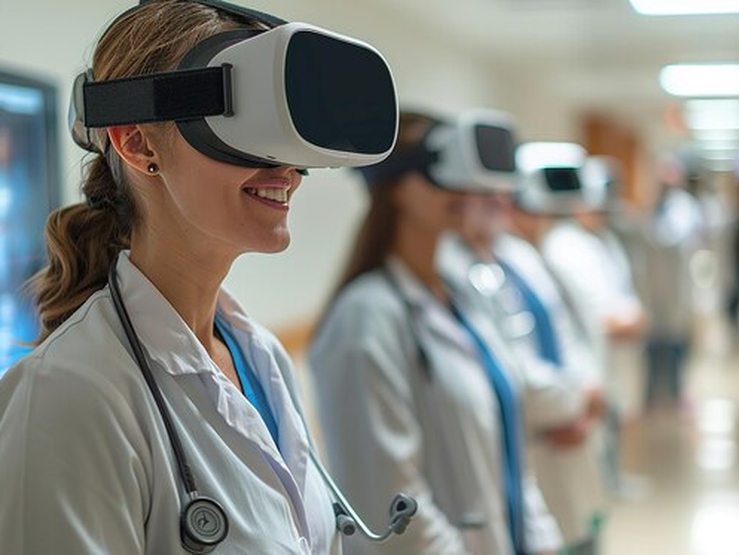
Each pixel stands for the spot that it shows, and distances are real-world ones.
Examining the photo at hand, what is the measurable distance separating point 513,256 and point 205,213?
2686 mm

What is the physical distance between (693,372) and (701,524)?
12.7ft

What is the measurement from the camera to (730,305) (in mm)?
9984

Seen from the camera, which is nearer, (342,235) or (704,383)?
(342,235)

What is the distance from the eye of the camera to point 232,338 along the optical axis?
124 centimetres

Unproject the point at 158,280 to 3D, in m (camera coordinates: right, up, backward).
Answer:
(-0.22, 0.00, -1.08)

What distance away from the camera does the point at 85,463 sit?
2.93ft

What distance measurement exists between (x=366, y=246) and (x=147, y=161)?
42.0 inches

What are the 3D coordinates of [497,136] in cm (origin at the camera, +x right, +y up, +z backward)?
(27, 30, -220)

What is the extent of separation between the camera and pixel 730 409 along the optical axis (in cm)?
649

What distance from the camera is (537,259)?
152 inches

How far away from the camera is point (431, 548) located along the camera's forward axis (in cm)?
166

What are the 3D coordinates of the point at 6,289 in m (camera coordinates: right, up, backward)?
(-0.60, -0.02, -1.68)

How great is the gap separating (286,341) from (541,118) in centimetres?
424

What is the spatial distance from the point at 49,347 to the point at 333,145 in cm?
33

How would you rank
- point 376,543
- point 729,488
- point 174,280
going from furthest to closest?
point 729,488
point 376,543
point 174,280

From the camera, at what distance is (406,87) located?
4.24 metres

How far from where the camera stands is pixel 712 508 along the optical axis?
4.42m

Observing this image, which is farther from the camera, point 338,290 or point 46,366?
point 338,290

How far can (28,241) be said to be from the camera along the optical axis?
68.8 inches

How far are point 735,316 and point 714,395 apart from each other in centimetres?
323

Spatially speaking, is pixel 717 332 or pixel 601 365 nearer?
pixel 601 365

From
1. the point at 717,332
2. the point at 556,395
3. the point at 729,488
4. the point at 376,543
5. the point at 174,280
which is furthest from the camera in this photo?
the point at 717,332
